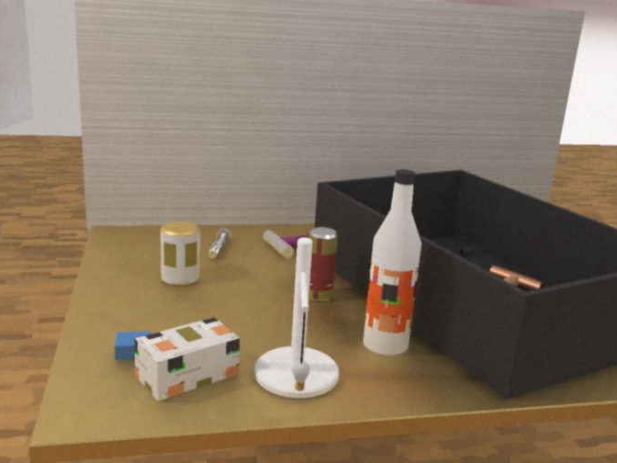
* **distance from the bottle at (393, 274) to the box at (186, 357):** 0.3 metres
* **greater camera distance (the box at (186, 357), the spot at pixel (536, 424)):** the spot at pixel (536, 424)
* **range the bolt at (220, 240) to the spot at pixel (536, 424):** 1.2 metres
* **the bolt at (220, 240) distance from viewpoint:** 1.5 metres
* **farther from camera (the bottle at (393, 274) vs the spot at pixel (462, 206)):** the spot at pixel (462, 206)
* **range to the spot at pixel (477, 258):** 1.5 metres
* **distance camera to the spot at pixel (443, 225):** 1.6 metres
* **the spot at pixel (319, 352) depth (from camera):** 1.1 metres
